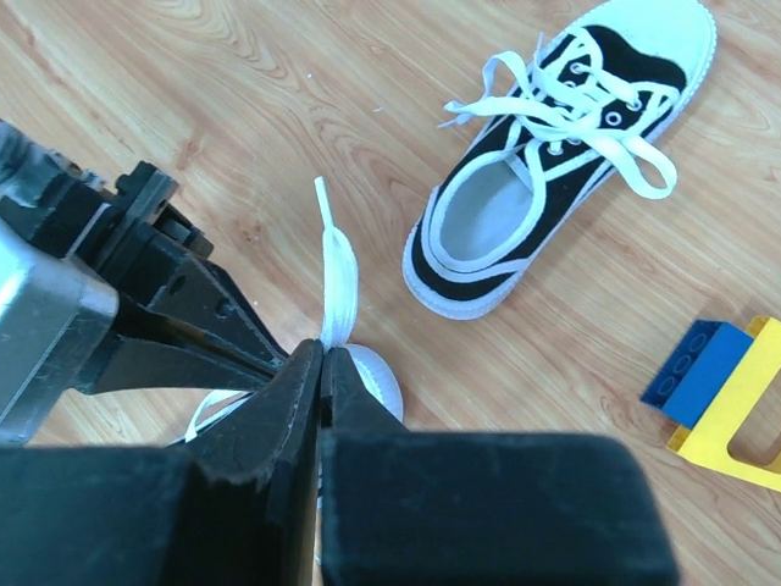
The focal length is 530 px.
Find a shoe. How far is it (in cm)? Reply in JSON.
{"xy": [607, 86], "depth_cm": 31.0}
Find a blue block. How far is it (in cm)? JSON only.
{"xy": [693, 375], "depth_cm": 30.2}
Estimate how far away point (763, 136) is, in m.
0.333
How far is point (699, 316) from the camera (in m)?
0.333
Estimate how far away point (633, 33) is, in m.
0.321
